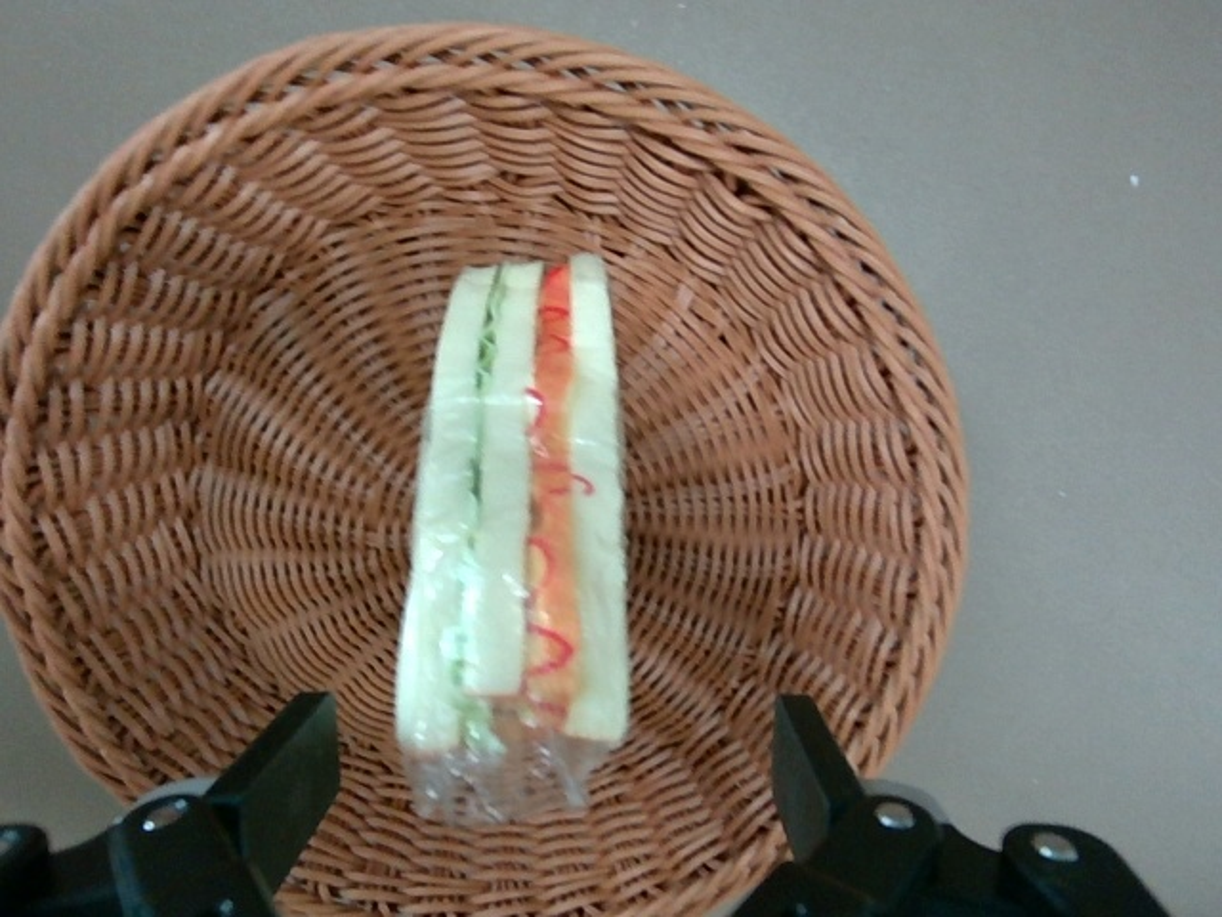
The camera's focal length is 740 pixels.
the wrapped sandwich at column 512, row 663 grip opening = 4.9 centimetres
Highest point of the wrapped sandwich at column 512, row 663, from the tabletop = 13.4 centimetres
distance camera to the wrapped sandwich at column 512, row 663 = 15.3 centimetres
